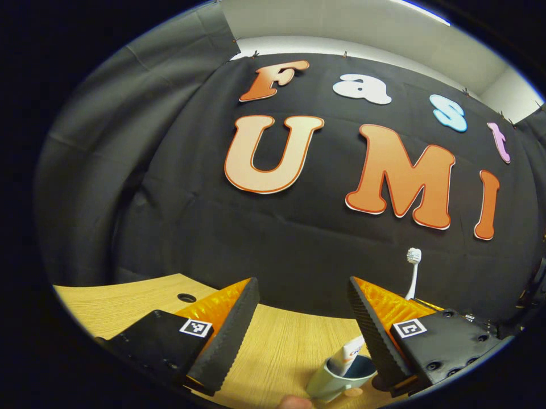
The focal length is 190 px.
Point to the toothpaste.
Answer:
(350, 355)

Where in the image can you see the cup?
(338,382)

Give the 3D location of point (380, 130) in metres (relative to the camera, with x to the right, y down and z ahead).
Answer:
(0.368, -0.306, 0.511)

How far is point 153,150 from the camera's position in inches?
28.01

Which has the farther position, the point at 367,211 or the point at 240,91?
the point at 240,91

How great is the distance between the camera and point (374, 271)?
45.5cm

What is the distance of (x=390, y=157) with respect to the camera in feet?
1.61

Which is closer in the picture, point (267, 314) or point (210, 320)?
point (210, 320)

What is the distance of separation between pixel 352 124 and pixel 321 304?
2.330 ft

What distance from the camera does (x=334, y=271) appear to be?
0.49m

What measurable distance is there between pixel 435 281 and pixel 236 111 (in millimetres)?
1081

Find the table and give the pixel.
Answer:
(275,352)

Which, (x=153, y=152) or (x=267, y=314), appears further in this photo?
(x=153, y=152)

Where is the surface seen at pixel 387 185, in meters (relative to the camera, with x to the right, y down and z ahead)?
(0.353, -0.071, 0.485)

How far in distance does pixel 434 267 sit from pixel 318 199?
19.04 inches

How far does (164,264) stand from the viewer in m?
0.63

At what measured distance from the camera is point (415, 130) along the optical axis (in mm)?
488

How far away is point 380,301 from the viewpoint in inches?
3.27

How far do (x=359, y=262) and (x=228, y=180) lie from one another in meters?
0.52

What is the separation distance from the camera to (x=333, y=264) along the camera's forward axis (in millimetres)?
490
